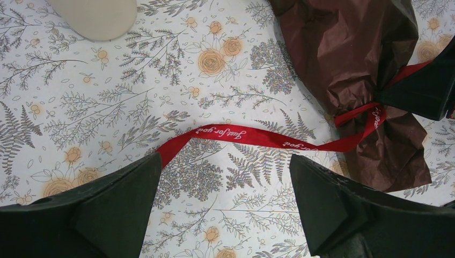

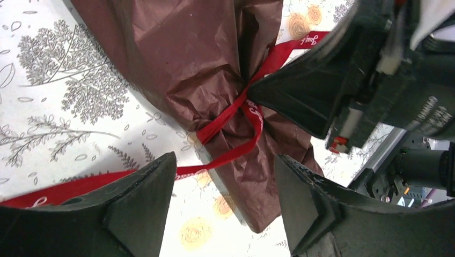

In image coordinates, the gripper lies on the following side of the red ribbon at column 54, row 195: right.
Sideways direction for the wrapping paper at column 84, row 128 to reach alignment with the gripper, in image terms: right.
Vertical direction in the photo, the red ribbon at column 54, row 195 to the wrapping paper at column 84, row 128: up.
